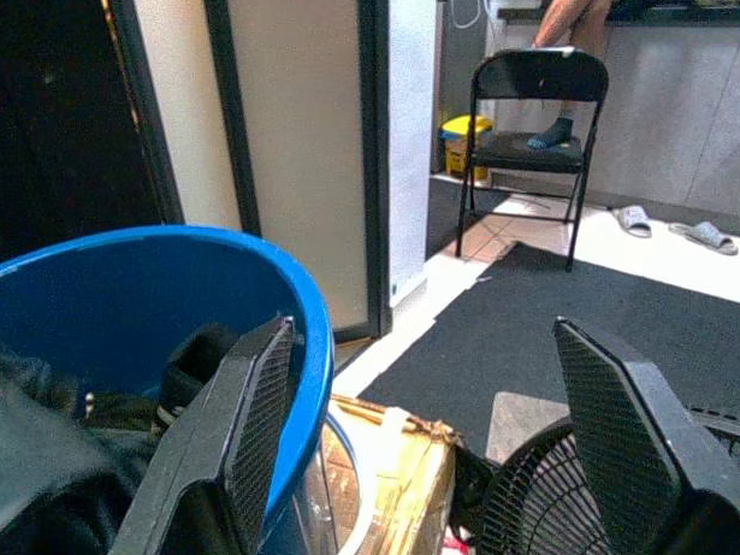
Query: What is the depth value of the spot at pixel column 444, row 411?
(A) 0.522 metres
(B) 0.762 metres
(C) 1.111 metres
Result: C
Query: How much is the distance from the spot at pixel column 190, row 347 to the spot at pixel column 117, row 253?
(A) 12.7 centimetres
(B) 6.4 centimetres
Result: A
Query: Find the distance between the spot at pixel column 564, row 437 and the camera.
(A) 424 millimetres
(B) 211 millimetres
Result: A
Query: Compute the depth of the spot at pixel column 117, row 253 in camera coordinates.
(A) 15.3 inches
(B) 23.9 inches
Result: A
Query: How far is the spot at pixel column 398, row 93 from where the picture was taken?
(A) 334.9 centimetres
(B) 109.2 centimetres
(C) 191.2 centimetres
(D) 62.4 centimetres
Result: B
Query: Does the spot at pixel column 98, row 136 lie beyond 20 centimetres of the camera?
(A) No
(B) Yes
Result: B
